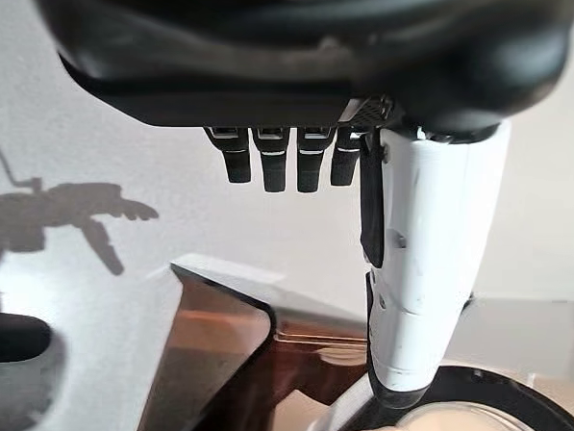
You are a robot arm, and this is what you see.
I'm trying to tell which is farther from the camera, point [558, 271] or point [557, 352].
point [558, 271]
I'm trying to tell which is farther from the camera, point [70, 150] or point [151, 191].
point [151, 191]
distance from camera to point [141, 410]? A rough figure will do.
~58 cm
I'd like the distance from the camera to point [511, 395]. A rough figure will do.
~51 cm
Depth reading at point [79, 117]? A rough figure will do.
~57 cm
